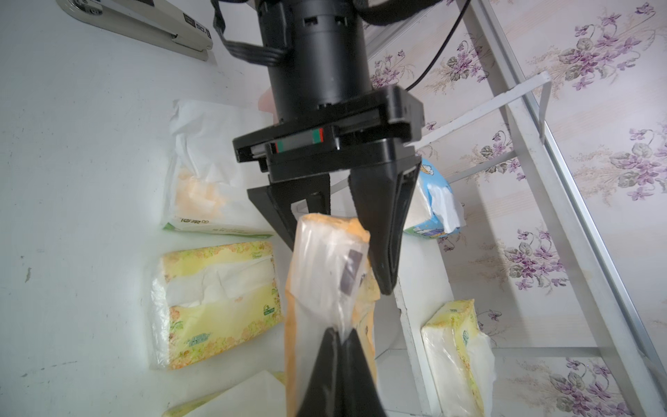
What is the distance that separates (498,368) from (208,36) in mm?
797

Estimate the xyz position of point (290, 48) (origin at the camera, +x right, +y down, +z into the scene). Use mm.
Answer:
(-23, -76, 120)

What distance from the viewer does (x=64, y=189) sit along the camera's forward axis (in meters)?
0.209

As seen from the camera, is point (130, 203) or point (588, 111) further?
point (588, 111)

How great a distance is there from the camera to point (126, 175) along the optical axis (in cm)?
24.7

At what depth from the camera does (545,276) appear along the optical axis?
0.469 meters

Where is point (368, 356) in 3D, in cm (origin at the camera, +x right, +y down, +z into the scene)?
(1.6, 6.7, 11.4)

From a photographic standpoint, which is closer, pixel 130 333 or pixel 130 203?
pixel 130 333

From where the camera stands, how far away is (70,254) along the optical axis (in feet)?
0.657

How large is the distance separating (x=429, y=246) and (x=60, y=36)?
1.749 ft

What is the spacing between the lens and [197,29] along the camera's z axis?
32.6cm

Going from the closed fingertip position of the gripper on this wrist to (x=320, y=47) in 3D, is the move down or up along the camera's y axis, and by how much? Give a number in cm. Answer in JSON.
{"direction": "up", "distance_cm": 12.5}

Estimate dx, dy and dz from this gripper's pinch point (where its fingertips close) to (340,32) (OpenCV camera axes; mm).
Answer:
(2, -132, 21)

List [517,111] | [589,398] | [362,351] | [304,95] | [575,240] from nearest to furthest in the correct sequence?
[362,351]
[304,95]
[575,240]
[517,111]
[589,398]

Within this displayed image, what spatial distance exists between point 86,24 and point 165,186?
18.7cm

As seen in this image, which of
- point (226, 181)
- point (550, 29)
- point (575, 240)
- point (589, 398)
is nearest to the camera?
point (575, 240)

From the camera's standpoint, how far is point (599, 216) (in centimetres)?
42.9

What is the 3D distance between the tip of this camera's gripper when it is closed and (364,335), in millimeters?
23

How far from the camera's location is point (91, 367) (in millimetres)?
191

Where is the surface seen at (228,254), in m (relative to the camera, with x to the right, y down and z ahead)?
(-0.118, 0.048, 0.256)

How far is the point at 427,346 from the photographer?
11.21 inches

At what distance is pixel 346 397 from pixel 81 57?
1.264 feet

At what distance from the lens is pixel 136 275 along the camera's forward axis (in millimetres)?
228

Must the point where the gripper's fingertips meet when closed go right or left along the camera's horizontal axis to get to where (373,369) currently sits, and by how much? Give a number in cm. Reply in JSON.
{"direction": "right", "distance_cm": 1.8}

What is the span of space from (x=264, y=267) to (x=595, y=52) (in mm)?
687

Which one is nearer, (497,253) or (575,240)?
(575,240)

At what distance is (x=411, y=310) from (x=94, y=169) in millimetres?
371
